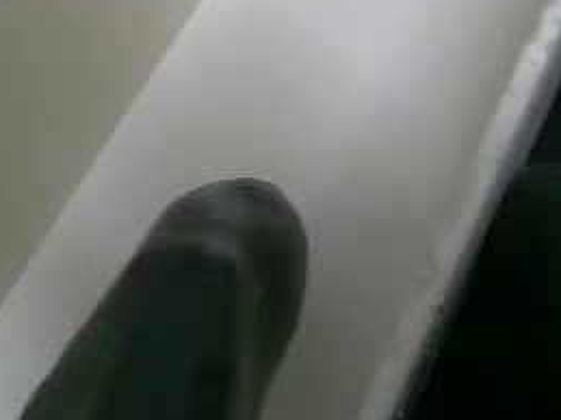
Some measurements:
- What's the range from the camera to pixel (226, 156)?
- 13.5 cm.
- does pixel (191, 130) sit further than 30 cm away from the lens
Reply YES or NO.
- NO
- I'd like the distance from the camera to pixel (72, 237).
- 13.4 cm, roughly.
